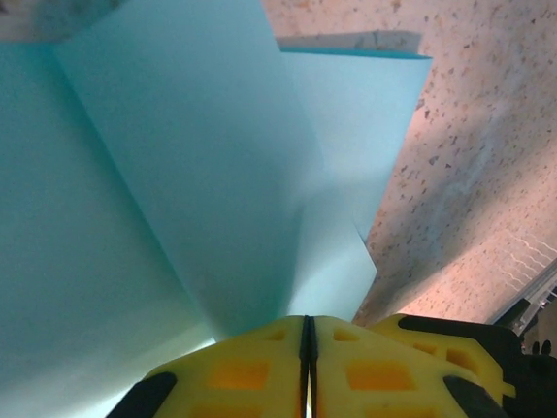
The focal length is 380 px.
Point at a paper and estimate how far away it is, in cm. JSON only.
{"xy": [180, 79], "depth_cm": 5.3}
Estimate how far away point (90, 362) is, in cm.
7.1
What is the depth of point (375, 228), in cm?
11.6
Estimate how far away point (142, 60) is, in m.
0.049
